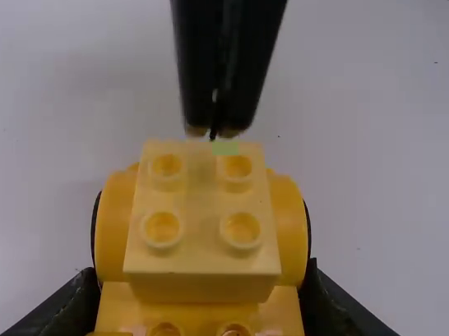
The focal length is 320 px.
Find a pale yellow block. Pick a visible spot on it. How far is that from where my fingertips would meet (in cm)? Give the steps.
Where the fingertips would meet: pixel (194, 287), depth ≈ 9.5 cm
Pale yellow block: pixel (202, 251), depth ≈ 6.6 cm
Ahead = object depth − fingertip depth = 6.6 − 9.5 = -2.9 cm
Right of the fingertips ≈ 0.2 cm
Down from the fingertips ≈ -1.8 cm
Straight-line distance = √(ahead² + right² + down²) = √((-2.9)² + 0.2² + (-1.8)²) = 3.4 cm
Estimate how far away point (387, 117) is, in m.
0.15
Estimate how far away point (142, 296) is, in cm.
7.2
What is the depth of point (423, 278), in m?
0.11
